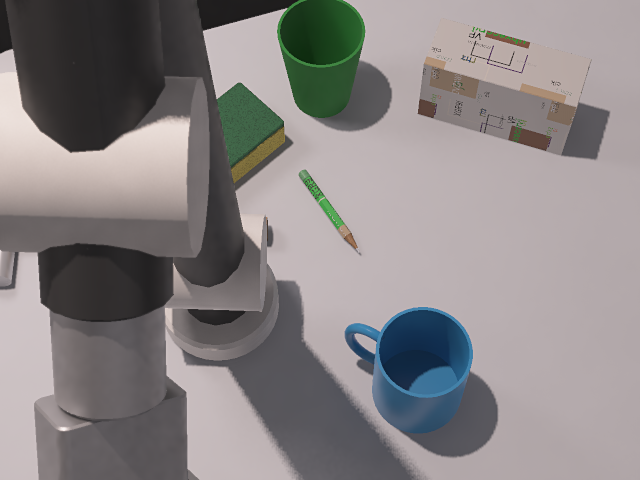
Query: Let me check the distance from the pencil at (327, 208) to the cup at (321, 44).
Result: 19 cm.
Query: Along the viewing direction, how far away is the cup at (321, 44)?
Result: 130 cm.
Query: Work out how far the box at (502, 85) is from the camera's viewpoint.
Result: 122 cm.
